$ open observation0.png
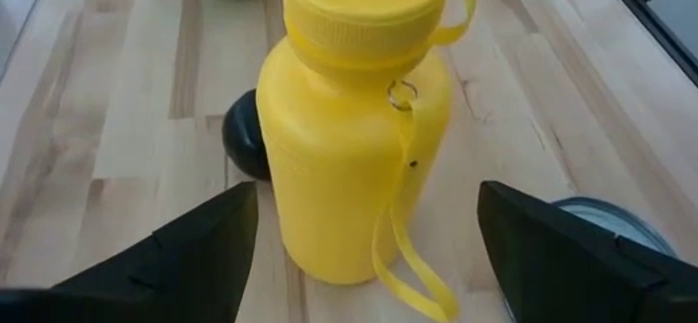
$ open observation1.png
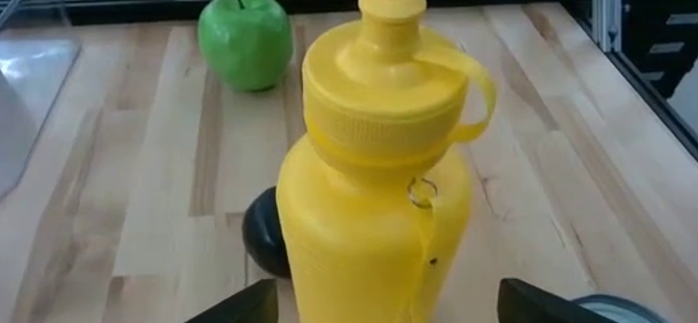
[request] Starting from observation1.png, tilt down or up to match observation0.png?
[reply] Down.
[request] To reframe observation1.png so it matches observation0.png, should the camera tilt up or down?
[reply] Down.
